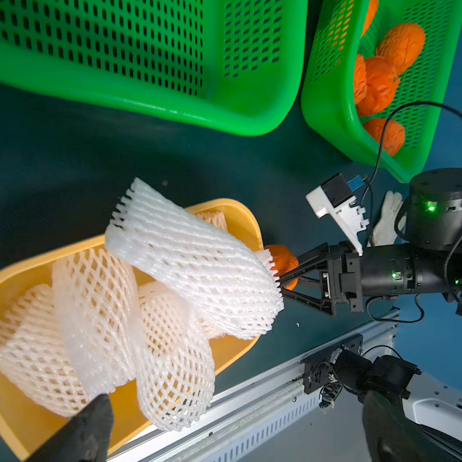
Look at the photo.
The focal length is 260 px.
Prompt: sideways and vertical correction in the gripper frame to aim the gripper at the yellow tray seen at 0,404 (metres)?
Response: 0.156 metres left, then 0.074 metres down

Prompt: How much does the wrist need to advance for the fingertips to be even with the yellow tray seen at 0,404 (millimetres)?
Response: approximately 46 millimetres

